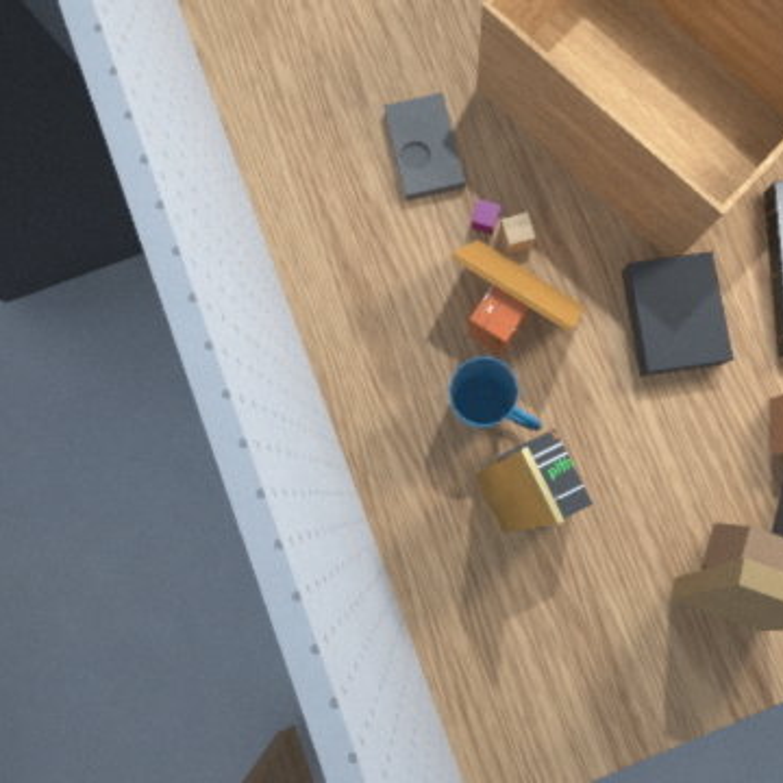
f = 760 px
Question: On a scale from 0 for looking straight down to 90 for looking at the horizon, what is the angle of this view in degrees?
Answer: 9 degrees

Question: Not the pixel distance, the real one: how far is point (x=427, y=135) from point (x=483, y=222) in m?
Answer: 0.134 m

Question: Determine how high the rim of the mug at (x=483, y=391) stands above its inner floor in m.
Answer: 0.089 m

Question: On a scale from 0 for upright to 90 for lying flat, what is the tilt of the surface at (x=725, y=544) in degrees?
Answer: 0 degrees

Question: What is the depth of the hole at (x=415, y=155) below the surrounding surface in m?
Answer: 0.006 m

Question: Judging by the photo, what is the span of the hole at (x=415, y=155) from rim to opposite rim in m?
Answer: 0.038 m

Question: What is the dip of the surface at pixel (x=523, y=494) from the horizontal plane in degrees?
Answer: 78 degrees

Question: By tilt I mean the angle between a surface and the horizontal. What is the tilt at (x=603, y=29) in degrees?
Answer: 0 degrees

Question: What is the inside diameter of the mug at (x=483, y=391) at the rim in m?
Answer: 0.073 m

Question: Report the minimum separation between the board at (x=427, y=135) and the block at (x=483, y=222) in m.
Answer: 0.029 m

